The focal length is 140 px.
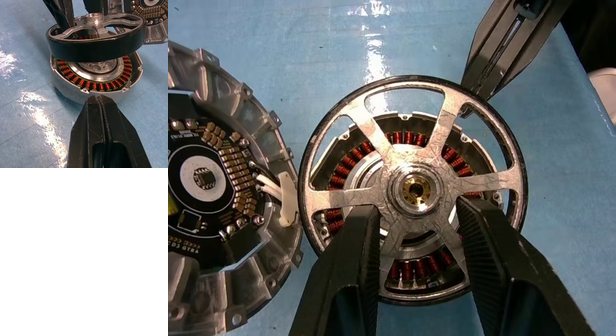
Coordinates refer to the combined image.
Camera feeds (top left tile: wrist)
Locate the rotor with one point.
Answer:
[95, 35]

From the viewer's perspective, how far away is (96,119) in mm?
70

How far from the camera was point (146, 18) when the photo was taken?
0.148 meters

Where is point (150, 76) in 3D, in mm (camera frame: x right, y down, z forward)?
(89, -10, 185)

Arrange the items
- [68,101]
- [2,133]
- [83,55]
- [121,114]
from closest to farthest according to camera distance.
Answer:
1. [121,114]
2. [83,55]
3. [2,133]
4. [68,101]

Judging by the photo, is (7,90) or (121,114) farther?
(7,90)

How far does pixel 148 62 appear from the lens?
201 millimetres

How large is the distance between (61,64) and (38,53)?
0.062 meters

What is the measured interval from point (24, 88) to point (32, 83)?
0.41 inches

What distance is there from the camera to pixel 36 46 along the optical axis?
0.607 ft

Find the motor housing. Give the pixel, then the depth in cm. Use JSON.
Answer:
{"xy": [94, 82], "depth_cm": 13.1}

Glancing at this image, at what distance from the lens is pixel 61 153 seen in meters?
0.119

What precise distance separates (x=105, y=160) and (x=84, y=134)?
1.6 cm

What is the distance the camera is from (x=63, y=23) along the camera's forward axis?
0.375 ft

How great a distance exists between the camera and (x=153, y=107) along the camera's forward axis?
16.0cm

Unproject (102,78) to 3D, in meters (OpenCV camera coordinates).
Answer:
(0.019, -0.005, 0.135)

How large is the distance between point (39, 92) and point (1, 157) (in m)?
0.066

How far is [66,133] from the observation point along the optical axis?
0.424ft

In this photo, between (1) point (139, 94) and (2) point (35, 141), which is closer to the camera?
(2) point (35, 141)
